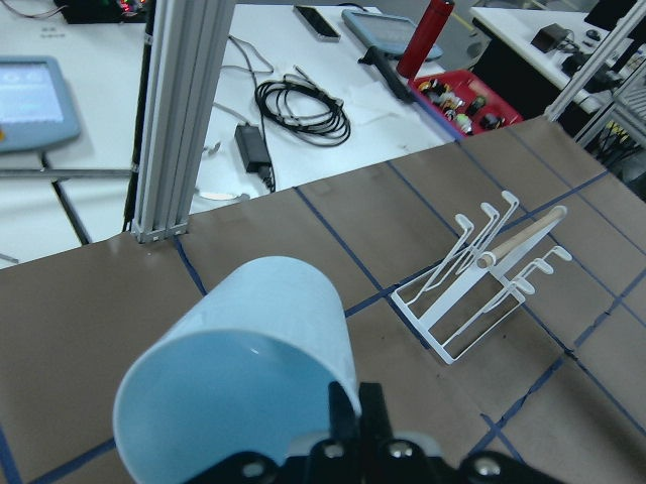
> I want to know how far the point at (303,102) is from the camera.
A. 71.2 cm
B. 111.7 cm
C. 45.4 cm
B.
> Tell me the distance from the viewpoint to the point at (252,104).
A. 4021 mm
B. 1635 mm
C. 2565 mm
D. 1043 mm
D.
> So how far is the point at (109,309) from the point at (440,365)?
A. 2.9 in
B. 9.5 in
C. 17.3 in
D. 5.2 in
C.
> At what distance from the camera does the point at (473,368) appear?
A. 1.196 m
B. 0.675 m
B.
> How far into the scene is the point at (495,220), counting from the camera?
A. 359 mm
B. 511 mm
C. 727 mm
C.
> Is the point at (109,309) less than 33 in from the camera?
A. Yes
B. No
A.
